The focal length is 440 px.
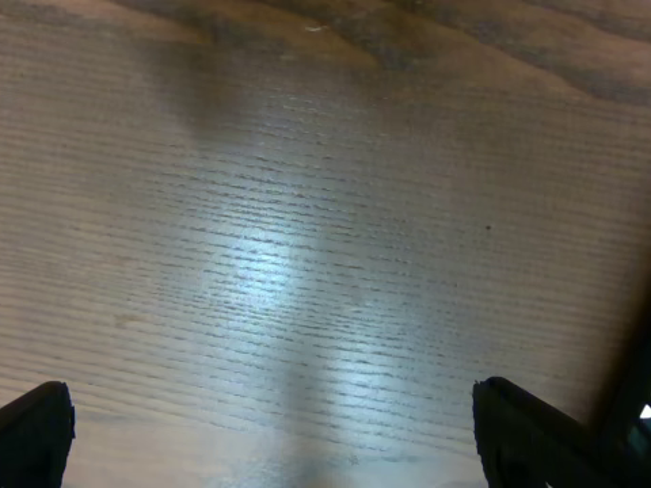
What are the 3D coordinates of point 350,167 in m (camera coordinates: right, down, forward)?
(0.009, -0.030, 0.173)

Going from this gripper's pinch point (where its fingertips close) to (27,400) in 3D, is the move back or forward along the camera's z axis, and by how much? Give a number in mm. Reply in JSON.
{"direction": "back", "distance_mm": 19}

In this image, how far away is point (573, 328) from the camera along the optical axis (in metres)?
0.204

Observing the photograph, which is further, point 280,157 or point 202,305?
point 202,305

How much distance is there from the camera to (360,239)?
0.184 meters

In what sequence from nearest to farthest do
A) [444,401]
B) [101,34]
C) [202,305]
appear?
[101,34] < [202,305] < [444,401]

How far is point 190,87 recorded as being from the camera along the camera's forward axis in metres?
0.159

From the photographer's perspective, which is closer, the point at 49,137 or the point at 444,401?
the point at 49,137

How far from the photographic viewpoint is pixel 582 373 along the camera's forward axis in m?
0.213

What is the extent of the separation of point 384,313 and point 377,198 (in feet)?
0.175

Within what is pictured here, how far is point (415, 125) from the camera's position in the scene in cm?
16.8

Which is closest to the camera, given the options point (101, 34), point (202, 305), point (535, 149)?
point (101, 34)

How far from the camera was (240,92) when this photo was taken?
6.33 inches

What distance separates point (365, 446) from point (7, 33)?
24.0 cm

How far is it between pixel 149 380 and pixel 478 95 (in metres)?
0.192

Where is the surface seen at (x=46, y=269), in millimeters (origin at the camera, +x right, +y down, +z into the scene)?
(-124, 11, 185)

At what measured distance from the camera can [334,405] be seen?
0.714ft

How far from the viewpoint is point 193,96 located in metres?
0.161

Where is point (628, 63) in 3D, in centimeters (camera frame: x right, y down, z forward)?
(10.5, -6.3, 16.2)

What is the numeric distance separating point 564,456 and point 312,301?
13.3 cm

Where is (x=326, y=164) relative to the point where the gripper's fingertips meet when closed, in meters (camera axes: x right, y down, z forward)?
(0.009, -0.065, 0.078)

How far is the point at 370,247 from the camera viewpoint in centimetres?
18.6

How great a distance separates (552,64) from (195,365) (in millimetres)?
192

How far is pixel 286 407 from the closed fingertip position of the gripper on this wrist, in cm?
13.2

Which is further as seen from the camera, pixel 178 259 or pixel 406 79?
pixel 178 259

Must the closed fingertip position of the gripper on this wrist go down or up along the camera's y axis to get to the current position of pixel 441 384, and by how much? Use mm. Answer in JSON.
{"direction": "down", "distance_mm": 33}
